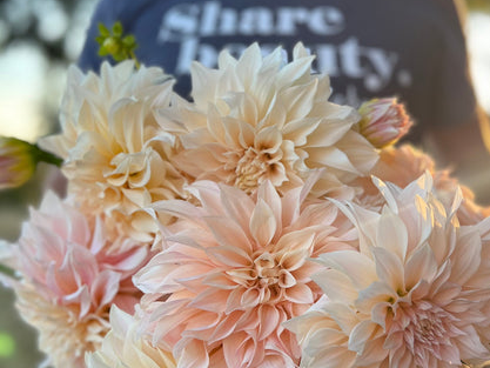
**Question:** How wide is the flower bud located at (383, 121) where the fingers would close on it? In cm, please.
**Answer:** approximately 4.6 cm

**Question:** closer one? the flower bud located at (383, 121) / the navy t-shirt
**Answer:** the flower bud

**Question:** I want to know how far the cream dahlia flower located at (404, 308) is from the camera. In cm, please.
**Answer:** approximately 96.4 cm

